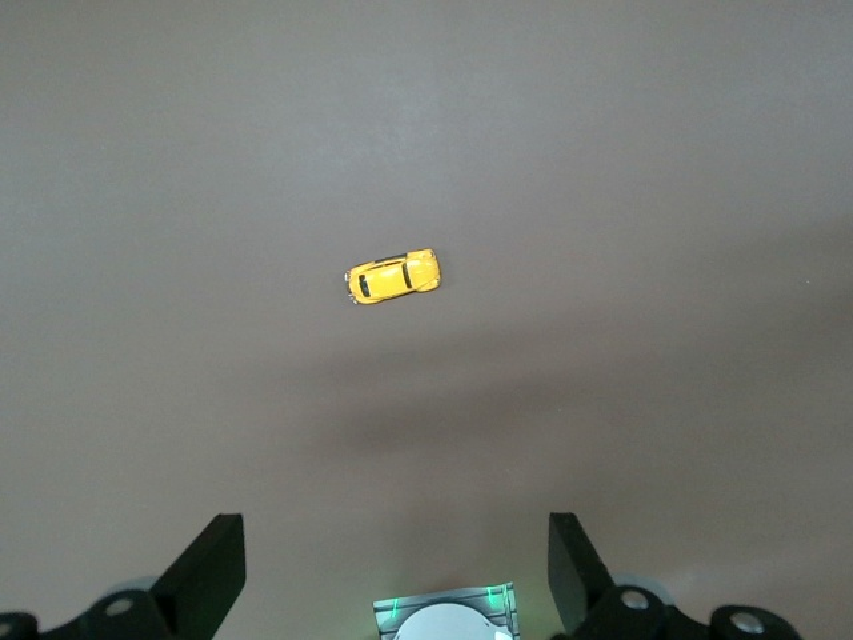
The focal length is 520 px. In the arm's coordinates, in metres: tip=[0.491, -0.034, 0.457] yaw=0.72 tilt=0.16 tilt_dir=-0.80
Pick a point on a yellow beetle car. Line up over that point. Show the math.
Yellow beetle car: at (387, 279)
Going straight down, the gripper lands at: (417, 286)
Offset right in the image ~ -0.033 m
Offset up in the image ~ 0.009 m
Image right, in the arm's axes = (cos(yaw), sin(yaw)) = (cos(0.72), sin(0.72)) = (0.752, 0.659)
Image up, in the arm's axes = (-sin(yaw), cos(yaw)) = (-0.659, 0.752)
Move = offset right * image right + offset up * image up = -0.033 * (0.752, 0.659) + 0.009 * (-0.659, 0.752) = (-0.031, -0.015) m
Goal = tip + move = (0.491, -0.034) + (-0.031, -0.015) = (0.460, -0.049) m
Length of the move = sqrt((-0.031)**2 + (-0.015)**2) = 0.034 m
Lined up before moving (within 0.02 m)? 0.034 >= 0.02, so no
